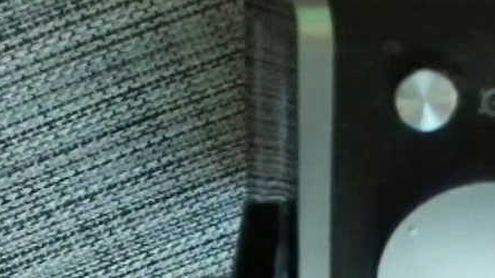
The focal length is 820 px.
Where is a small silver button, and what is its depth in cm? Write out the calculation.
Pixel: (427, 97)
Edge pixels: (404, 122), (449, 78)
Span in pixels = √((449 − 404)² + (122 − 78)²) = 63 px
Actual span ≈ 1.1 cm
Distance from the camera = focal length × actual span / span in pixels = 820 × 1.1 / 63 = 14.3 cm
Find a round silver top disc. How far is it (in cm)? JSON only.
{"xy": [492, 269], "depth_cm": 14.4}
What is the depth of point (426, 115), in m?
0.137
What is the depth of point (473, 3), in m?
0.134
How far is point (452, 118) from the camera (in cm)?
13.8
